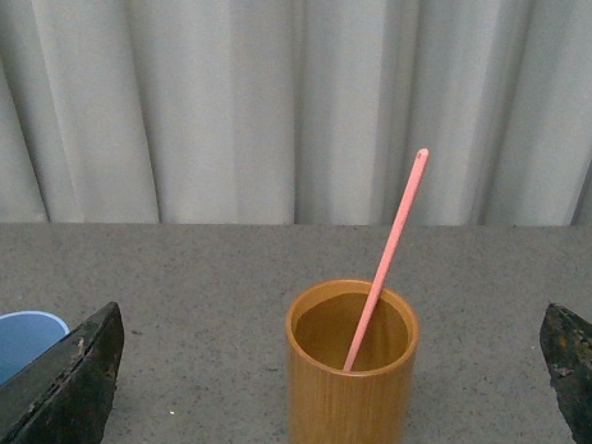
### fingers to the cup @ column 347, row 416 how far
Reply in plain English.
Straight-line range from the fingertips to the cup @ column 347, row 416: 223 millimetres.

